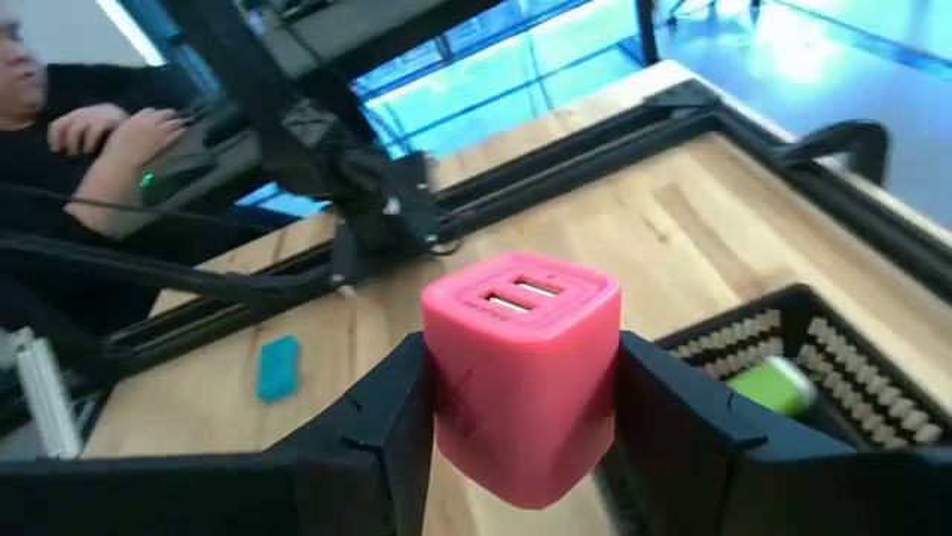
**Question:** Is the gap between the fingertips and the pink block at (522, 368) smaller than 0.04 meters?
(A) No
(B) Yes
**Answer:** B

